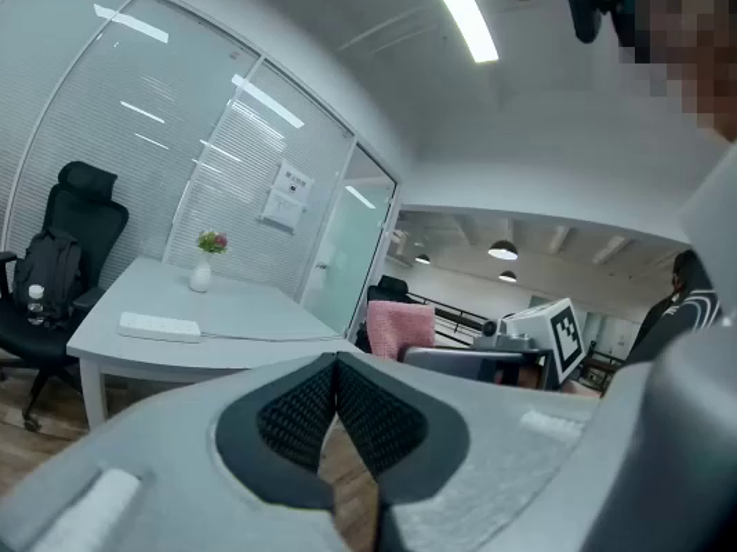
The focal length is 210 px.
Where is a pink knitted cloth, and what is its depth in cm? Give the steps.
Position in the image: (395, 326)
Edge pixels: (400, 302), (400, 351)
Span in the image = 351 - 302 = 49 px
Real span: about 4.1 cm
Depth = focal length * real span / span in the image = 210 * 4.1 / 49 = 17.6 cm
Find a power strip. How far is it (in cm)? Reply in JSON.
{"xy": [153, 329], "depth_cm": 42.3}
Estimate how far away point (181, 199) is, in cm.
112.2
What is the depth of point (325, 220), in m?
1.943
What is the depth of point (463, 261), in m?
5.344
